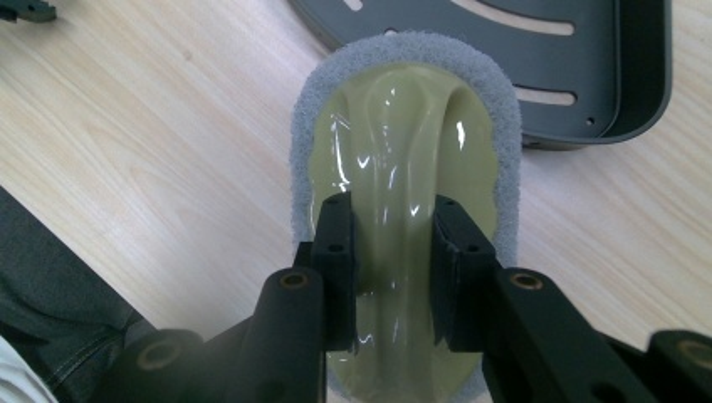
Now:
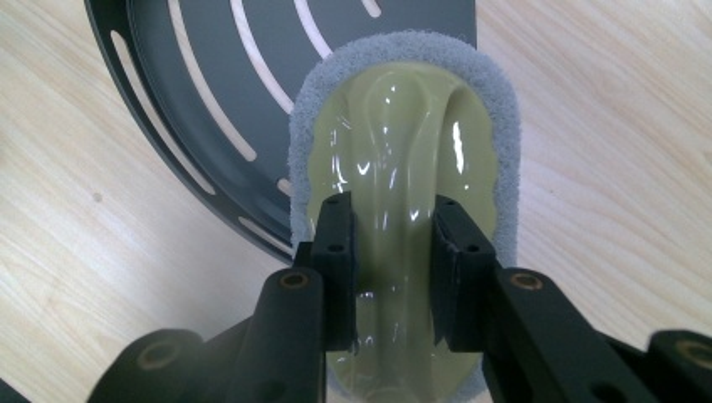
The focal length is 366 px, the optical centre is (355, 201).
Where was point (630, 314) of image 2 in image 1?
out of view
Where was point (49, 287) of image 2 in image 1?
[131, 156]
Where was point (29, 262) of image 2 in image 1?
[113, 128]
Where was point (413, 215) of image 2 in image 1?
moved
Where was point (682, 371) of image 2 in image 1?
on the gripper
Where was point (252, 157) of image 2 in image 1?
[358, 7]
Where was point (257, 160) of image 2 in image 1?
[363, 10]
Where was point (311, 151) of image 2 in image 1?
moved
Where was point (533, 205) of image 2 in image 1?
[679, 57]
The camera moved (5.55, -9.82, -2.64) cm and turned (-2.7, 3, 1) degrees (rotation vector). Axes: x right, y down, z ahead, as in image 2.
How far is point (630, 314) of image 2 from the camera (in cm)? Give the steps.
Same point in image 1: out of view, so can't triangulate
Depth by eye ≈ 24.4 cm
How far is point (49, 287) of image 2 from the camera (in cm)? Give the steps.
Same point in image 1: (131, 156)
Lens distortion: small
Without the rotation = (131, 156) rotated by (2.7, -3, -1) degrees = (101, 141)
Shift in y = 141 − 287 = -146 px
Pixels from centre = 141 − 201 = -60 px
Depth = (focal length × move down − pixels from centre × move ahead) / shift = (366 × (-9.82) − (-60) × (-2.64)) / (-146) = (-3594.12 − 158.4) / (-146) = -3752.52 / (-146) = 25.7 cm
